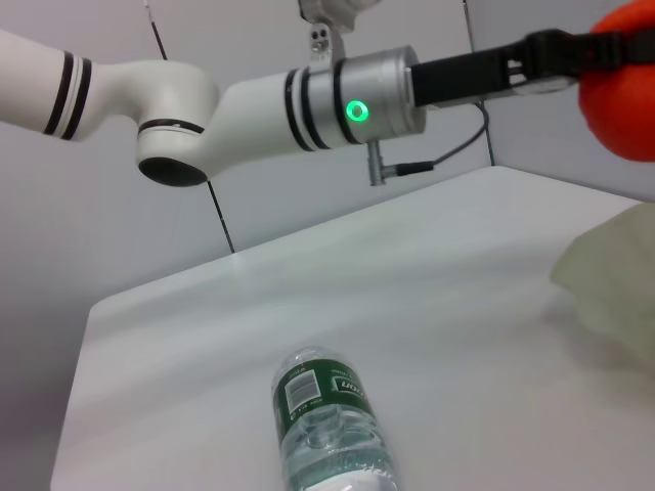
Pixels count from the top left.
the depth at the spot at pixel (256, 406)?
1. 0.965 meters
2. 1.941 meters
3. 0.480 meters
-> 3
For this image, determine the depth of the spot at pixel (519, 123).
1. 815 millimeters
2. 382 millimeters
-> 1
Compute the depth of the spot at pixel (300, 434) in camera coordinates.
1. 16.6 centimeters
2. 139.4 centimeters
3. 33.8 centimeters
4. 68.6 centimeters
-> 3
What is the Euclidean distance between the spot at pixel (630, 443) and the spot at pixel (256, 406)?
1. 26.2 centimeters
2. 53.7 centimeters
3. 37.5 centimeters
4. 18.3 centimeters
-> 1
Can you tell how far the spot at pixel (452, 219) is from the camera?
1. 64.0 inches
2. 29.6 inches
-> 2
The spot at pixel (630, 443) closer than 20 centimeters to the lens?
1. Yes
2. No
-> 2
